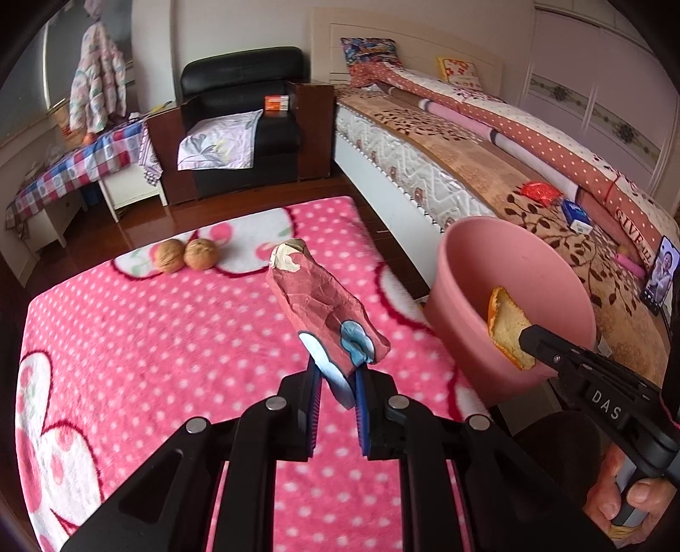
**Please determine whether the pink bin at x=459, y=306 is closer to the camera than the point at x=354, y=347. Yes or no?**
no

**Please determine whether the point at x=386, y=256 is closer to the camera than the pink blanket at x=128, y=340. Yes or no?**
no

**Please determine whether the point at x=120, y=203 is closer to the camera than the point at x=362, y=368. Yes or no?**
no

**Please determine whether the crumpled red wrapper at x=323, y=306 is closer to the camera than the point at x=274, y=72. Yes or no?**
yes

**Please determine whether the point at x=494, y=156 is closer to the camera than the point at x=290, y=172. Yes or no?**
yes

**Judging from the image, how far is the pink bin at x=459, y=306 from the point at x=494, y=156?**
23.2 inches

